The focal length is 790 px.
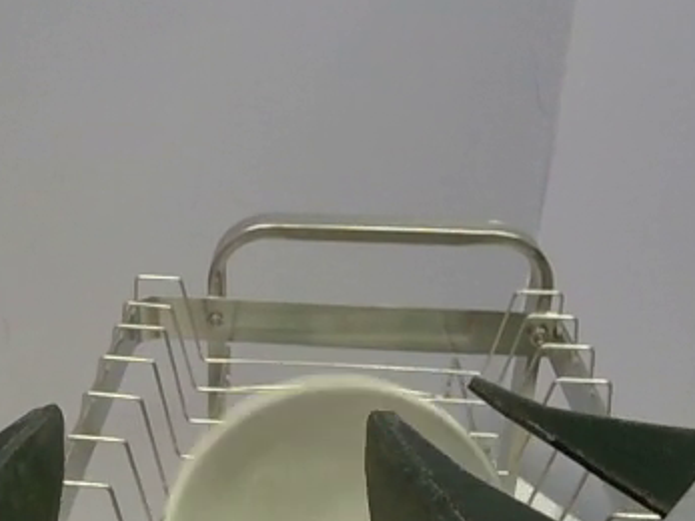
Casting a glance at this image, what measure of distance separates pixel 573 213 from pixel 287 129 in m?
0.337

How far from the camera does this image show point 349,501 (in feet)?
0.916

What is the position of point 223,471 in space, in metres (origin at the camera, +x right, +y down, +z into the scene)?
(-0.042, 0.071, 0.258)

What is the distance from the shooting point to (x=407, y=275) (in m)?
0.746

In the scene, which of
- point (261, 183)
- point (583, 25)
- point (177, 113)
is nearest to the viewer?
point (177, 113)

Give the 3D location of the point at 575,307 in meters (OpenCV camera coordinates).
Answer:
(0.229, 0.049, 0.828)

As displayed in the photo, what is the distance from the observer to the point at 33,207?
493 mm

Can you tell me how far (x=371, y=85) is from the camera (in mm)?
646

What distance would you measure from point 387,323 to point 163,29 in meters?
0.241

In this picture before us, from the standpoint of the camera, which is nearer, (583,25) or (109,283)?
(109,283)

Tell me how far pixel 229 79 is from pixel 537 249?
0.800 feet

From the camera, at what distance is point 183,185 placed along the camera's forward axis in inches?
22.09

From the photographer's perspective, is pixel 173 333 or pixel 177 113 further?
pixel 177 113

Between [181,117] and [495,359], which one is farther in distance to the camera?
[181,117]

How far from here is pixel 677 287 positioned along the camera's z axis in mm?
737

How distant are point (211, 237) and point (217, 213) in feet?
0.062

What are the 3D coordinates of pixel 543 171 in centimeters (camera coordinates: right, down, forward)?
(19.4, -8.8, 82.6)

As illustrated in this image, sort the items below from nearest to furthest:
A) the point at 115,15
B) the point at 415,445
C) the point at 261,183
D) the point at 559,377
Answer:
the point at 415,445 → the point at 559,377 → the point at 115,15 → the point at 261,183

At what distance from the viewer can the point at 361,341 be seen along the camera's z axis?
485mm

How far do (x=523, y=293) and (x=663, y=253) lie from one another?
321 mm

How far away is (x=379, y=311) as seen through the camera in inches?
18.90

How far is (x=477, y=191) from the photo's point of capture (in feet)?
2.541

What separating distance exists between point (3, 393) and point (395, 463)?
0.475 metres
